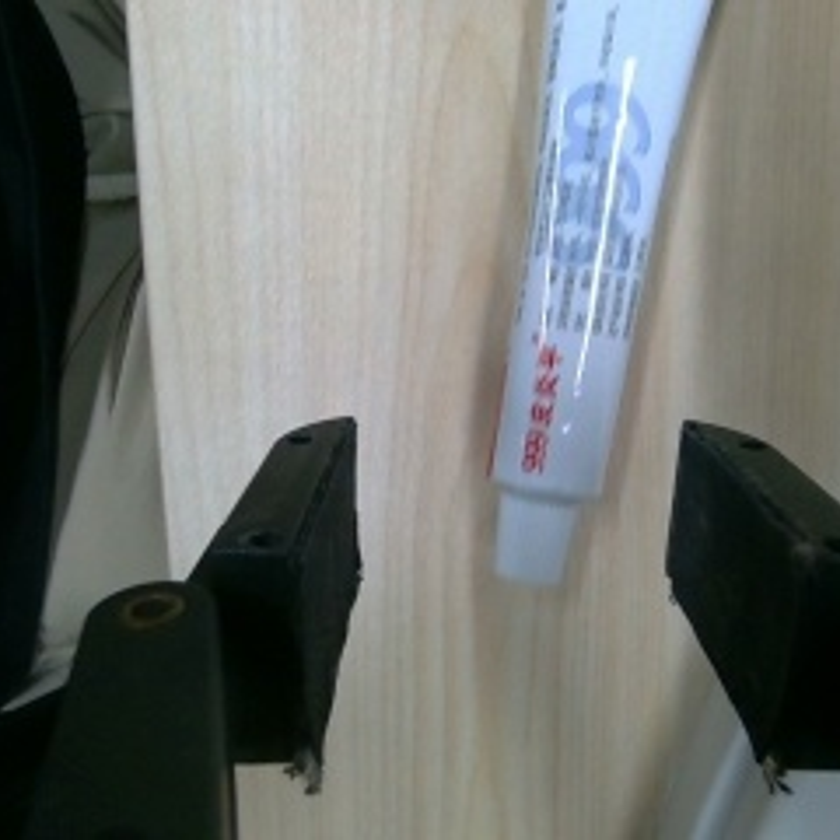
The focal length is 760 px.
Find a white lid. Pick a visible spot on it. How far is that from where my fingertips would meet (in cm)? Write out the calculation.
Where the fingertips would meet: pixel (500, 464), depth ≈ 11.2 cm
White lid: pixel (537, 519), depth ≈ 14.9 cm
Ahead = object depth − fingertip depth = 14.9 − 11.2 = 3.7 cm
Right of the fingertips ≈ 1.0 cm
Down from the fingertips ≈ 1.3 cm
Total distance = √(ahead² + right² + down²) = √(3.7² + 1.0² + 1.3²) = 4.0 cm
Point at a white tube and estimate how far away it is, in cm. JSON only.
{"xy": [617, 43], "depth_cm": 13.1}
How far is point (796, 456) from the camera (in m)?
0.15
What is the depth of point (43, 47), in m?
0.23
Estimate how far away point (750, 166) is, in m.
0.15
